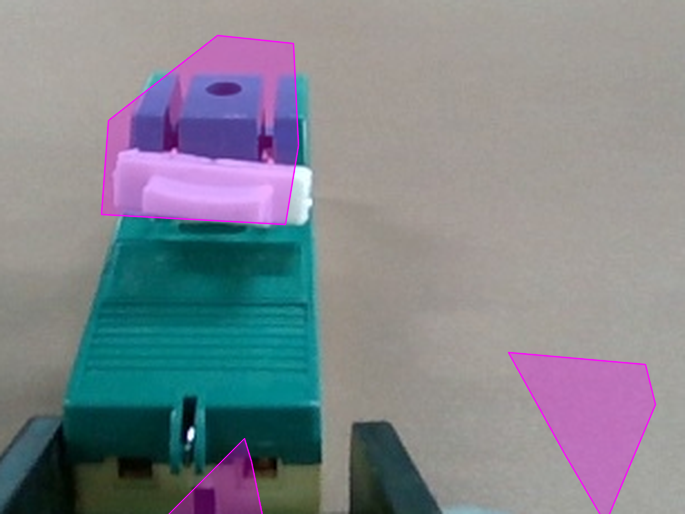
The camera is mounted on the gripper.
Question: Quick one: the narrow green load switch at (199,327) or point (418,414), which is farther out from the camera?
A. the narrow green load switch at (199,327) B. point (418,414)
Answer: B. point (418,414)

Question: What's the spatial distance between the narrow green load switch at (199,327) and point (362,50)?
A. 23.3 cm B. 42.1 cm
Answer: A. 23.3 cm

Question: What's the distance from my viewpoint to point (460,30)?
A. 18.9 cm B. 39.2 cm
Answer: B. 39.2 cm

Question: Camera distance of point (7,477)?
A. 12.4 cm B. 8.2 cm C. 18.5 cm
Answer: A. 12.4 cm

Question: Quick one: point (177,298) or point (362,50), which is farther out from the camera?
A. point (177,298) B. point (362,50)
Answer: B. point (362,50)

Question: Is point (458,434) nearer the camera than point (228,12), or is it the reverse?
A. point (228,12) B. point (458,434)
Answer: B. point (458,434)

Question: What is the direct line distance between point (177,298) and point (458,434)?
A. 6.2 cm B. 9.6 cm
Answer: A. 6.2 cm

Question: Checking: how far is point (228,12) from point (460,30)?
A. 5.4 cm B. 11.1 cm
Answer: B. 11.1 cm

